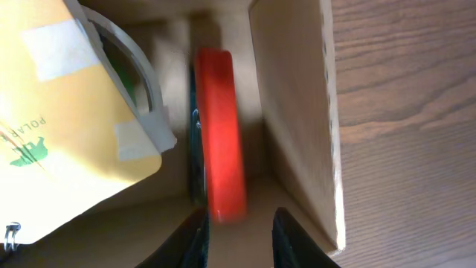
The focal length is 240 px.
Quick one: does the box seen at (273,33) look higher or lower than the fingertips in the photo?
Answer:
higher
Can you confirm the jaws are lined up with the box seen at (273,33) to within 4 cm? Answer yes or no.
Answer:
no
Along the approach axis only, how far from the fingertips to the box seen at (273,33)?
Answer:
approx. 8.1 cm
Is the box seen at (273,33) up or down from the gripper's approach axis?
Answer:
up
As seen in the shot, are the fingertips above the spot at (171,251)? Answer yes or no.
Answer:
yes
